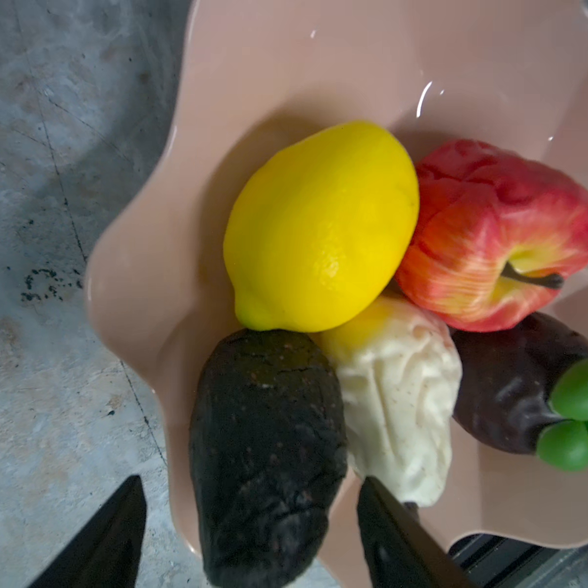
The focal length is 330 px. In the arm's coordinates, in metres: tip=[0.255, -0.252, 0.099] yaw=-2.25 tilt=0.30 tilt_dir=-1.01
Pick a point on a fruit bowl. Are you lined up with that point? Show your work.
Fruit bowl: at (517, 74)
Spot straight below the gripper: (248, 493)
Offset right in the picture ≈ 0.117 m
Offset up in the picture ≈ 0.128 m
Picture right, in the arm's axes = (cos(yaw), sin(yaw)) = (cos(-2.25), sin(-2.25)) = (-0.628, -0.778)
Picture up, in the arm's axes = (-sin(yaw), cos(yaw)) = (0.778, -0.628)
Move = offset right * picture right + offset up * picture up = 0.117 * (-0.628, -0.778) + 0.128 * (0.778, -0.628) = (0.026, -0.171) m
Target = tip + move = (0.255, -0.252) + (0.026, -0.171) = (0.281, -0.423) m
Length of the move = sqrt(0.026^2 + (-0.171)^2) = 0.173 m
Lined up (within 0.02 m)? 0.173 >= 0.02, so no
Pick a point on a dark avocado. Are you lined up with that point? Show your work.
Dark avocado: at (265, 427)
Spot straight below the gripper: (248, 493)
Offset right in the picture ≈ 0.007 m
Offset up in the picture ≈ 0.016 m
Picture right, in the arm's axes = (cos(yaw), sin(yaw)) = (cos(-2.25), sin(-2.25)) = (-0.628, -0.778)
Picture up, in the arm's axes = (-sin(yaw), cos(yaw)) = (0.778, -0.628)
Move = offset right * picture right + offset up * picture up = 0.007 * (-0.628, -0.778) + 0.016 * (0.778, -0.628) = (0.008, -0.015) m
Target = tip + move = (0.255, -0.252) + (0.008, -0.015) = (0.263, -0.267) m
Length of the move = sqrt(0.008^2 + (-0.015)^2) = 0.017 m
Lined up (within 0.02 m)? 0.017 < 0.02, so yes
